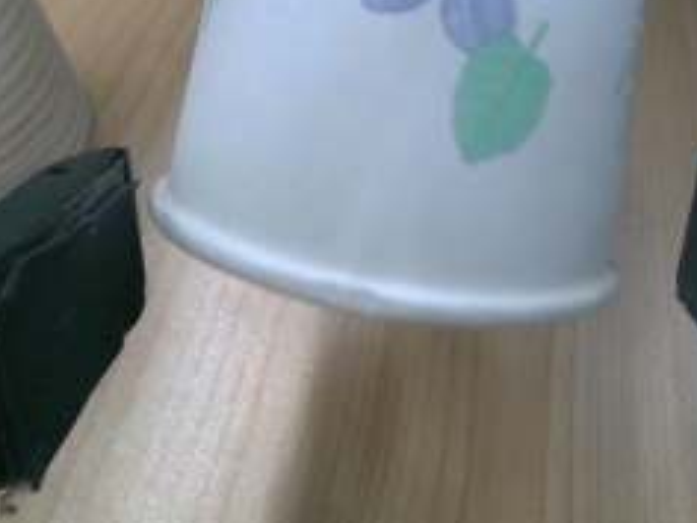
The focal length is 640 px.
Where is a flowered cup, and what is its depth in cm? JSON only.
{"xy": [391, 181], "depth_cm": 7.6}
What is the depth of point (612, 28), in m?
0.079
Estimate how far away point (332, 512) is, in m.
0.136
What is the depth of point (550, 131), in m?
0.078
